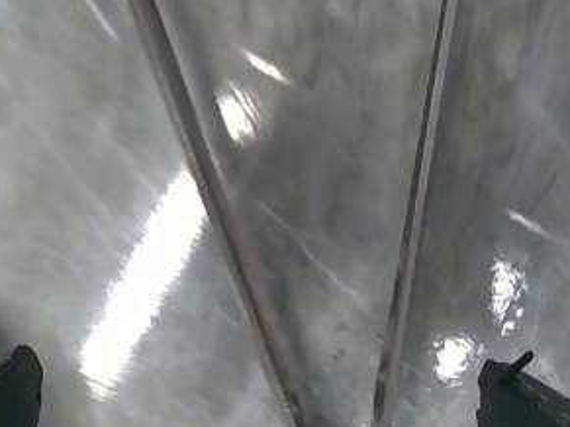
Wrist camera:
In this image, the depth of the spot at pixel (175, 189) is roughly 0.219 m.
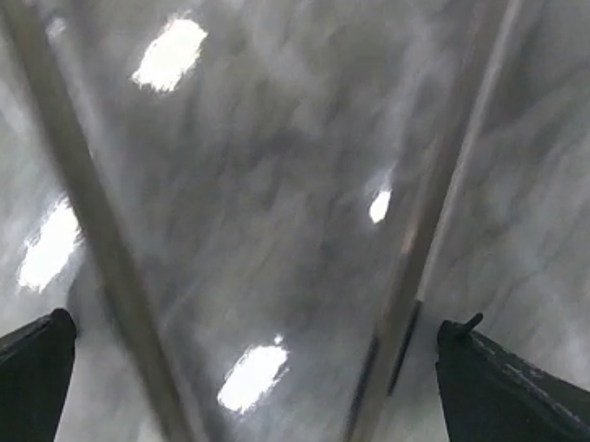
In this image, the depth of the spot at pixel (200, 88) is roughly 0.136 m.
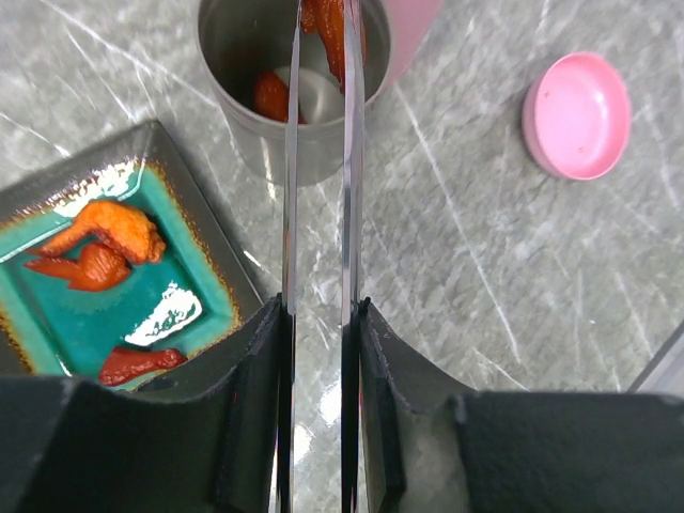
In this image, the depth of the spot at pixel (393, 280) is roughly 0.380 m.
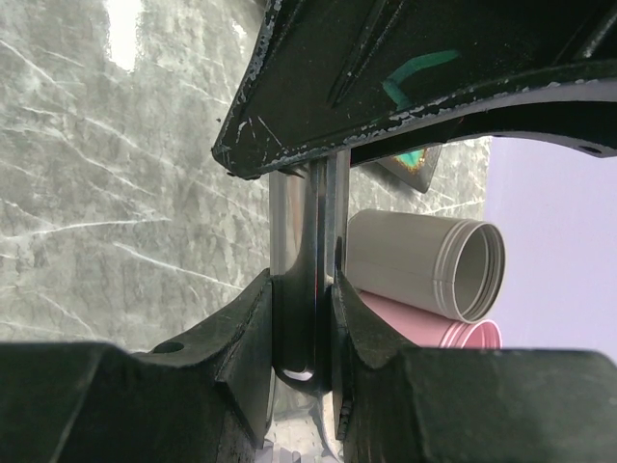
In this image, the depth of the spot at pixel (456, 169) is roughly 0.610 m.
